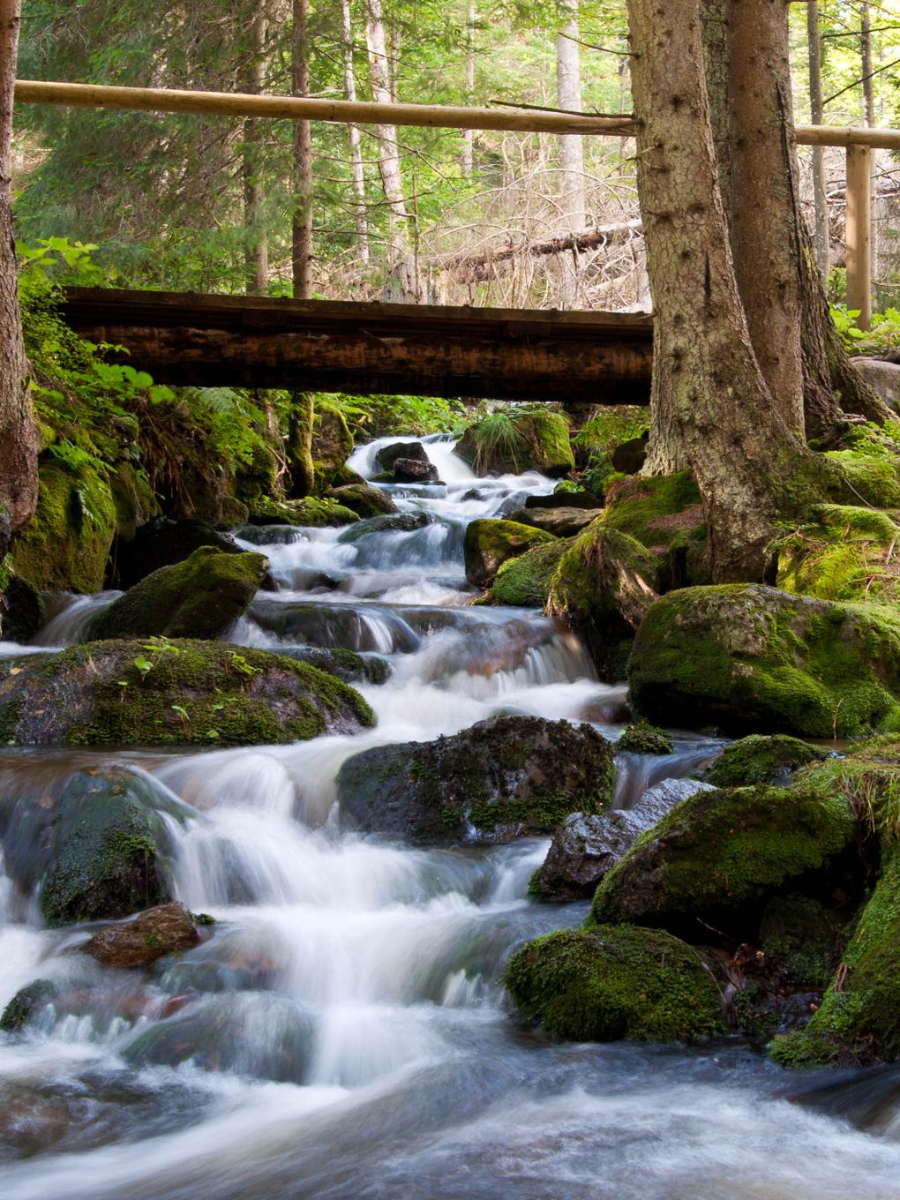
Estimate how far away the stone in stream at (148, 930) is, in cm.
463.3
